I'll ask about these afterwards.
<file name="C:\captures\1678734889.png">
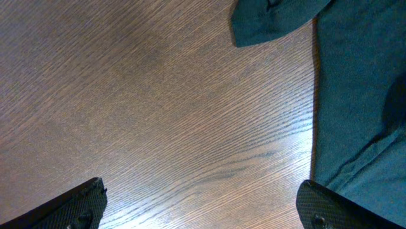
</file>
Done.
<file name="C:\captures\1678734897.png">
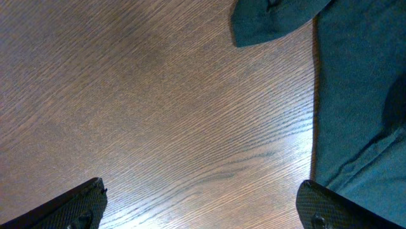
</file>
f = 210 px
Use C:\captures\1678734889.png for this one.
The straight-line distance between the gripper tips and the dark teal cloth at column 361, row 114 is 193 mm.
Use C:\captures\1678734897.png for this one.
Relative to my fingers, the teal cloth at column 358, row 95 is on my right.
